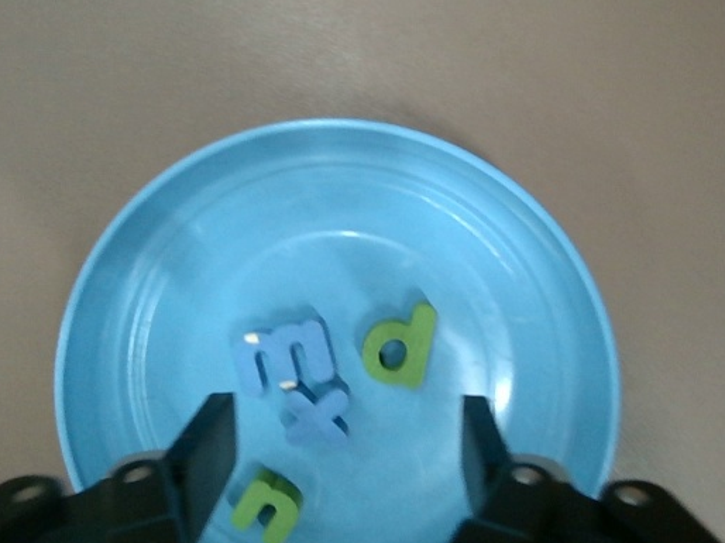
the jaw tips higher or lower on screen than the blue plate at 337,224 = Lower.
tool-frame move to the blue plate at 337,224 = 6 mm left, 61 mm up, 45 mm forward.
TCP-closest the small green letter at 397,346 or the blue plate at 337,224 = The small green letter.
